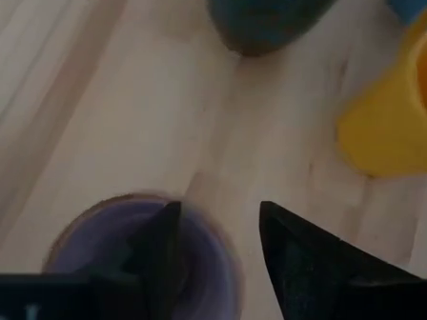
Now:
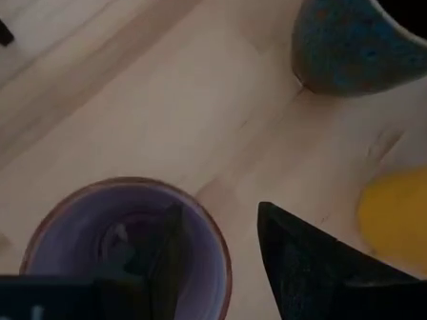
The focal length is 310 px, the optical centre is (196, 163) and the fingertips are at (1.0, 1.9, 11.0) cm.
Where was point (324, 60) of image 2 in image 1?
[247, 22]
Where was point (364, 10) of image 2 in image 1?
out of view
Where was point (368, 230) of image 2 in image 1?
[357, 157]
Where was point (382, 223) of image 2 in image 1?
[363, 146]
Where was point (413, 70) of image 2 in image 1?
out of view
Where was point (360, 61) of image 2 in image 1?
[275, 9]
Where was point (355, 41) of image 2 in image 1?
out of view
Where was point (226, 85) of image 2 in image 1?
[172, 83]
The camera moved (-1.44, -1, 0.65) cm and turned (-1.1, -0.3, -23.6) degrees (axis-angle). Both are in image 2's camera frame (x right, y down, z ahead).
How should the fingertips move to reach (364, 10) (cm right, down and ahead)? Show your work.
Same point in image 1: out of view, so can't triangulate
Depth by eye ≈ 16.0 cm
Right of the camera ≈ 8.8 cm
Down from the camera ≈ -8.1 cm
Offset = (right, down, depth) − fingertips = (8.8, -8.1, 16.0) − (1.0, 1.9, 11.0) = (7.8, -10.0, 5.0) cm
Would closing now pinch that exact spot? no
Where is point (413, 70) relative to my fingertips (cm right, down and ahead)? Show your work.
Same point in image 1: out of view, so can't triangulate
Depth by eye ≈ 17.5 cm
Right of the camera ≈ 12.4 cm
Down from the camera ≈ -5.3 cm
Offset = (right, down, depth) − fingertips = (12.4, -5.3, 17.5) − (1.0, 1.9, 11.0) = (11.4, -7.2, 6.5) cm
Would closing now pinch that exact spot? no
